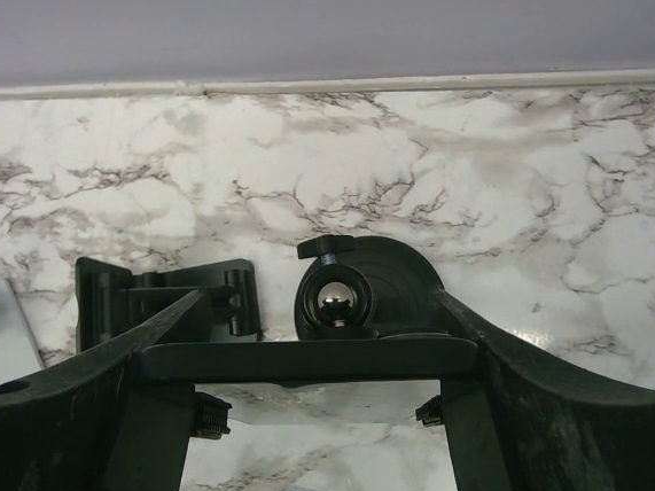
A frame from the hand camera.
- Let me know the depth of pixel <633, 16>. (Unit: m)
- Depth: 0.283 m.
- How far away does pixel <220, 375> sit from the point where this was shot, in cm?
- 8.6 cm, roughly.
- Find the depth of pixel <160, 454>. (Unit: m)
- About 0.107 m from the camera.
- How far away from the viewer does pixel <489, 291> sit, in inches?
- It's roughly 12.7 in from the lens.
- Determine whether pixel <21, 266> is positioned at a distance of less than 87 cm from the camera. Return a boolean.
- true
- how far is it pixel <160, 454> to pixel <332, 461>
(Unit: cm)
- Around 24.7 cm, point to point.
